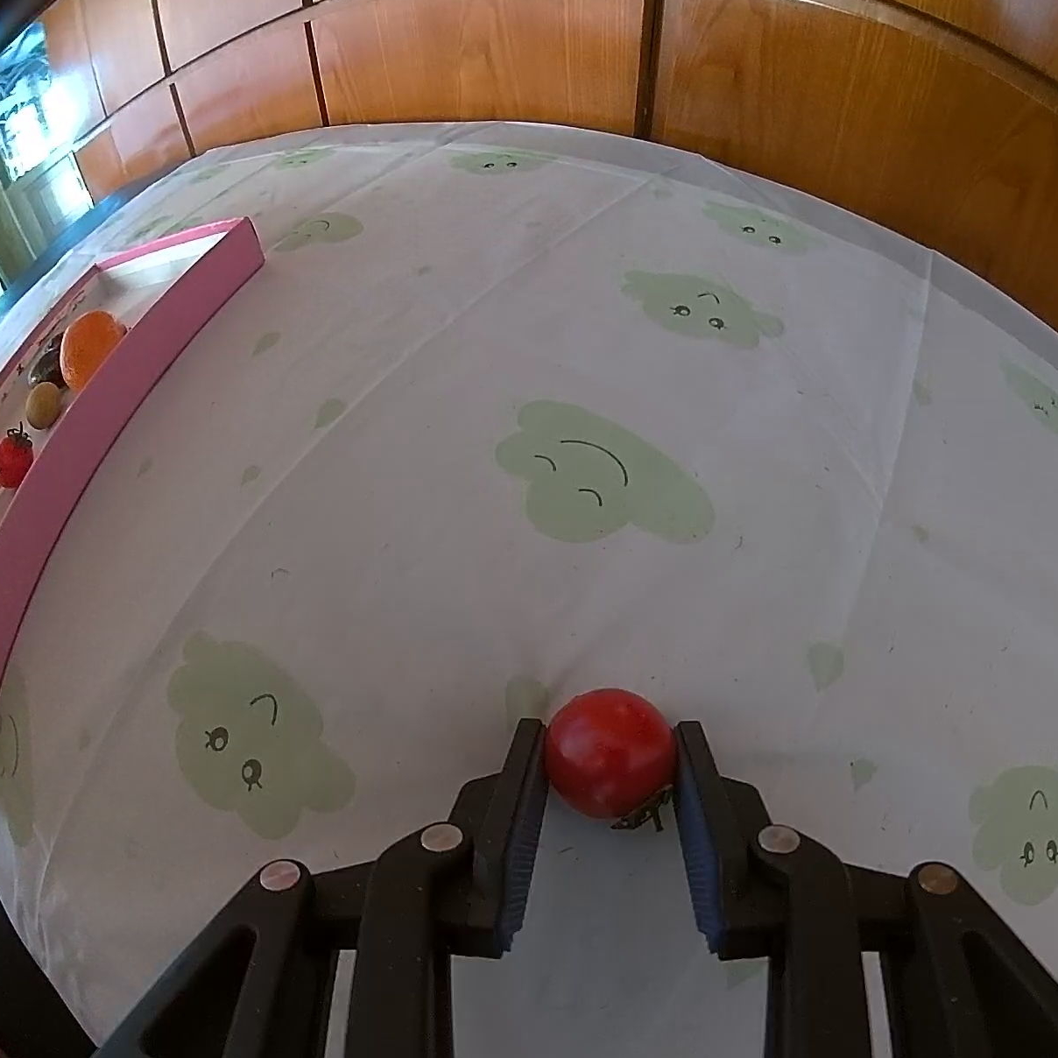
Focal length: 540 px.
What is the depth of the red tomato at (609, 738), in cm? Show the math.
Physical size ~ 2.8 cm
Opposite edges: (608, 821), (610, 688)
Size in the image = sqrt((610 - 608)**2 + (821 - 688)**2) = 133 px
Depth = focal length * physical size / size in the image = 540 * 2.8 / 133 = 11.4 cm
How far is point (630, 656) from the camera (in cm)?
13.3
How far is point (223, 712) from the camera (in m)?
0.116
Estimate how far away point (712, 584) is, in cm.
14.3
